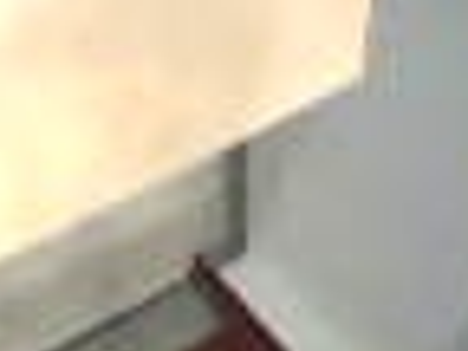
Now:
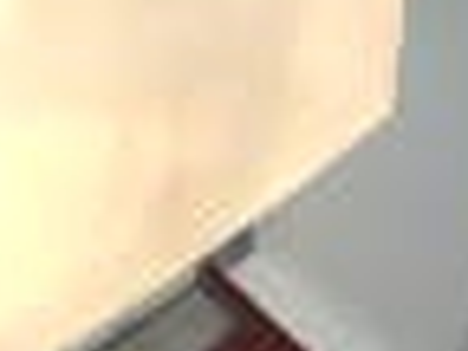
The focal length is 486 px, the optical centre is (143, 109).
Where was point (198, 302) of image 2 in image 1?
[187, 296]
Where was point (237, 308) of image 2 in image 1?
[224, 306]
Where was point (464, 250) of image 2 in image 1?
[451, 262]
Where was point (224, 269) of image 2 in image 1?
[215, 268]
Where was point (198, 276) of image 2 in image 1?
[189, 270]
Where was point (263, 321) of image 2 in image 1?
[249, 322]
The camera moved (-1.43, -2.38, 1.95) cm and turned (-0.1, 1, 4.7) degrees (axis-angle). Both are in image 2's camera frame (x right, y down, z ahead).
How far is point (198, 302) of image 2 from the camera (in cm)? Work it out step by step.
In image 1: (187, 296)
Lens distortion: too large to triangulate
Depth by eye ≈ 156.6 cm
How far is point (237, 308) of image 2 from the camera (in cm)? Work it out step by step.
In image 1: (224, 306)
Lens distortion: too large to triangulate
Depth by eye ≈ 145.5 cm
